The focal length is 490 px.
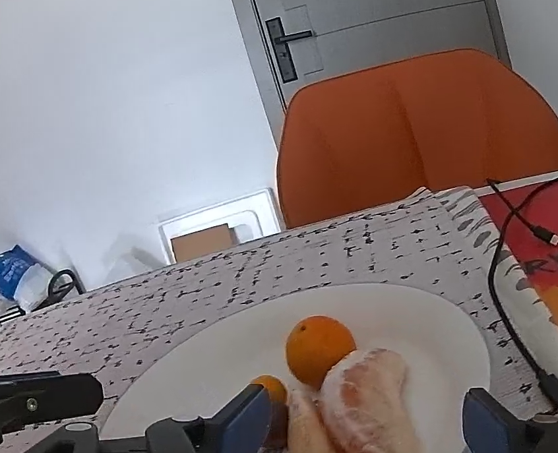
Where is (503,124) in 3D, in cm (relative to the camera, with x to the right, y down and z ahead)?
(35.8, -17.3, 73.2)

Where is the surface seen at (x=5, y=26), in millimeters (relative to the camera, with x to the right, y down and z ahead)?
(-1169, -845, 1709)

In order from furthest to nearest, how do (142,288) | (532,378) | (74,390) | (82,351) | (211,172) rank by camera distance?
(211,172) > (142,288) > (82,351) > (532,378) > (74,390)

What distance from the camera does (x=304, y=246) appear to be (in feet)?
1.636

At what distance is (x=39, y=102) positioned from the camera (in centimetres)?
180.2

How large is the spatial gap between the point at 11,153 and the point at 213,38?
99.1 centimetres

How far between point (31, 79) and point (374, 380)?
6.586 ft

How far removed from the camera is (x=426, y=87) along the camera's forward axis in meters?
0.792

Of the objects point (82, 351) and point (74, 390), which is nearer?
point (74, 390)

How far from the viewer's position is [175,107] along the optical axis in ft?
5.778

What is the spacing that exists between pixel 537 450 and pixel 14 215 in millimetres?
2265

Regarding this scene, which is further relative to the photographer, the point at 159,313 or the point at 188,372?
the point at 159,313

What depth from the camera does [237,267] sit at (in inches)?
20.24

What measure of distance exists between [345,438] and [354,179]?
611mm

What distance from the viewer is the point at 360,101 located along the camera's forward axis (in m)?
0.800

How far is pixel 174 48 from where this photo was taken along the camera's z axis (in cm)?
169.3

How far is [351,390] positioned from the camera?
0.212 metres

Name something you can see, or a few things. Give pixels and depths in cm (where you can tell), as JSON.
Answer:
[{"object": "white plate", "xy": [415, 318], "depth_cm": 25.6}, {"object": "small orange fruit", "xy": [270, 388]}]
